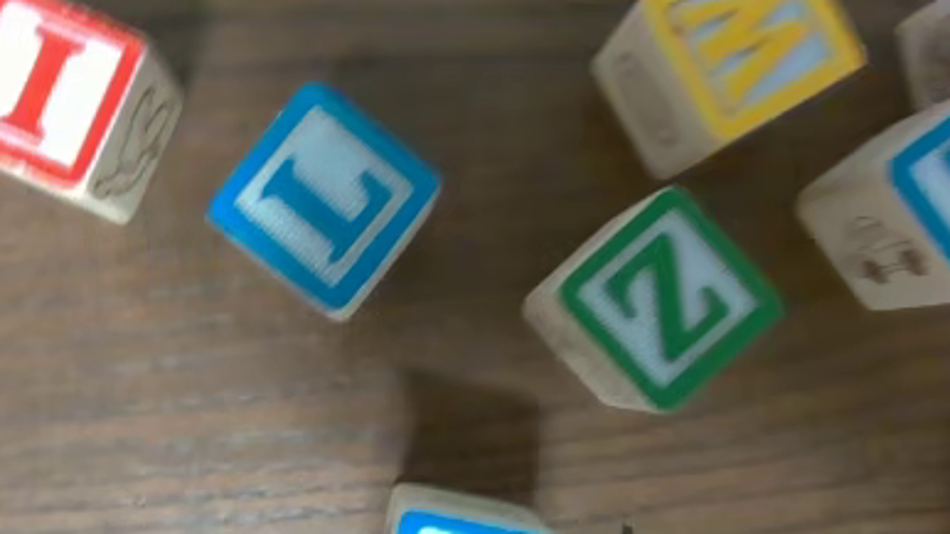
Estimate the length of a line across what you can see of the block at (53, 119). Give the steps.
True size: about 3.1 cm
Endpoints: (26, 180), (100, 17)
Size in the image = sqrt((100 - 26)^2 + (180 - 17)^2) = 179 px
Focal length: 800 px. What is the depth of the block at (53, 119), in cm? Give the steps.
Depth = focal length * true size / size in the image = 800 * 3.1 / 179 = 13.9 cm
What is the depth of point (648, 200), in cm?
13.9
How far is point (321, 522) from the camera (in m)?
0.17
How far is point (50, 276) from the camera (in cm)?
16.7
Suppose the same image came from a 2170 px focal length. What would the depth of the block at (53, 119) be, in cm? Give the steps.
Depth = focal length * true size / size in the image = 2170 * 3.1 / 179 = 37.6 cm
